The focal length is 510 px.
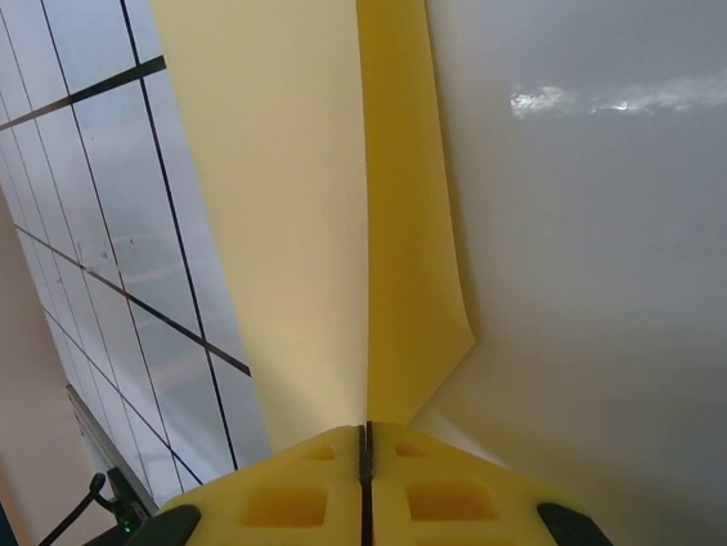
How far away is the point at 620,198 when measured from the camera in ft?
0.207

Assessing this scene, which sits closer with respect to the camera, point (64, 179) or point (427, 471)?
point (427, 471)

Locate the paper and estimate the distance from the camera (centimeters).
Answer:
[292,207], 11.4 centimeters

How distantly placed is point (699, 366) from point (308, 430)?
11.0 cm

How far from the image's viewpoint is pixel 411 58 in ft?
0.242

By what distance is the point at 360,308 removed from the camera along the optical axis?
0.108 metres

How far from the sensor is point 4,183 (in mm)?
537

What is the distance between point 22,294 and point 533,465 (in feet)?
2.267

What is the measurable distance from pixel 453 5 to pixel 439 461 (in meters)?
0.066

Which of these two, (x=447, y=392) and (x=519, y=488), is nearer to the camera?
(x=519, y=488)

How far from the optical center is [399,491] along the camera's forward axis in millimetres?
67

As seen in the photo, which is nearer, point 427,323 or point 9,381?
point 427,323

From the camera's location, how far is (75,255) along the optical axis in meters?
0.349

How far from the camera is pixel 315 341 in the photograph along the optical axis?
0.419ft

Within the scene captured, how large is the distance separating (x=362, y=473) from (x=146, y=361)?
241 millimetres

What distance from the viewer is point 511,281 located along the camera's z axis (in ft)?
0.260

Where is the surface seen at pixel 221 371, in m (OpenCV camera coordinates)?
(-0.054, 0.037, 0.193)

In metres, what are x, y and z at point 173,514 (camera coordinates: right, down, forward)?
(-0.023, 0.030, 0.062)
